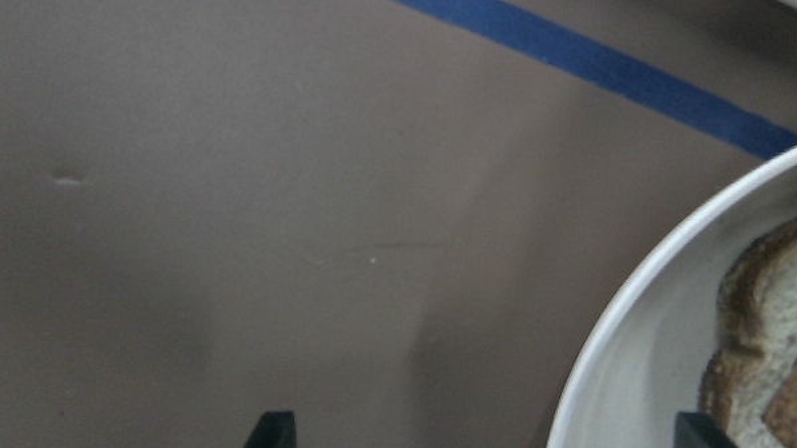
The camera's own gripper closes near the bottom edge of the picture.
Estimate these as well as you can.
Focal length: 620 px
| finger alignment to the bread located at (780, 290) | 7.4 cm right / 3.7 cm up |
